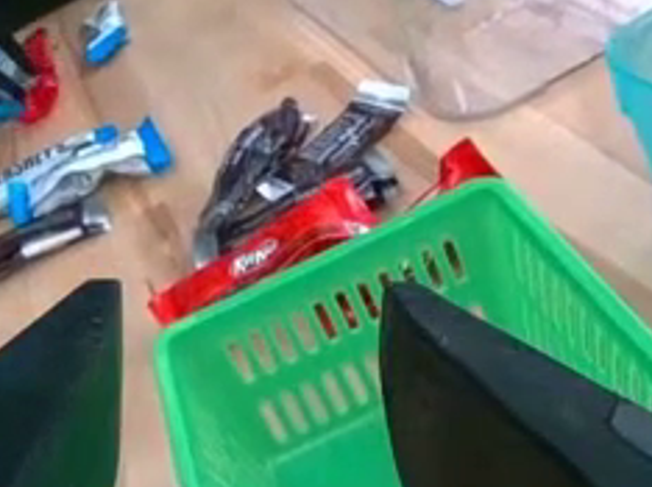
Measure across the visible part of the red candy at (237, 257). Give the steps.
Actual span: about 9.1 cm
Edge pixels: (152, 298), (363, 198)
Span in pixels = sqrt((363 - 152)^2 + (298 - 198)^2) = 233 px
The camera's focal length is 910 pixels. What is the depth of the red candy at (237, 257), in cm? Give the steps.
Depth = focal length * actual span / span in pixels = 910 * 9.1 / 233 = 35.5 cm
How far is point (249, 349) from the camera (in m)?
0.27
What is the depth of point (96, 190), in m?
0.47
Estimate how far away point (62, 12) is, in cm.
73.5
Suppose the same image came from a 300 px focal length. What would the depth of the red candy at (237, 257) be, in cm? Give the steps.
Depth = focal length * actual span / span in pixels = 300 * 9.1 / 233 = 11.7 cm
